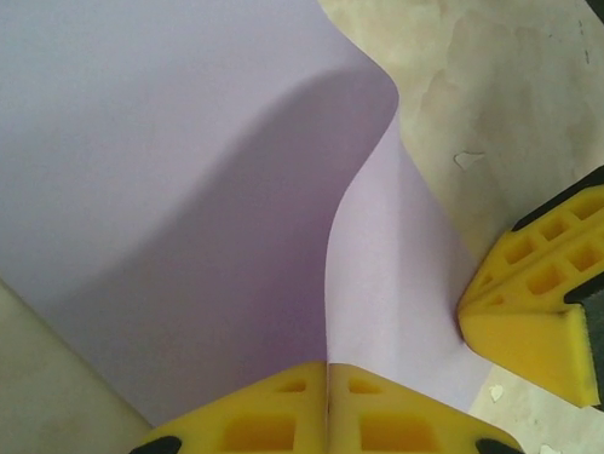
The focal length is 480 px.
**Question:** What's the distance to the point at (419, 34) from the camera position?
**Answer:** 14.9 cm.

**Question:** depth from camera for the point at (64, 105)
**Answer:** 9.0 cm.

**Question:** I want to know how far the point at (276, 91) is from the camera.
**Answer:** 11.7 cm.

**Question:** How far does the camera sit from the point at (553, 207)?
**Answer:** 15.0 cm.

**Question:** Tell me how far into the scene the point at (35, 345) sits, measured from the camera.
**Answer:** 8.6 cm.

**Question:** Depth of the point at (442, 412) from the viewer?
**Answer:** 7.1 cm.

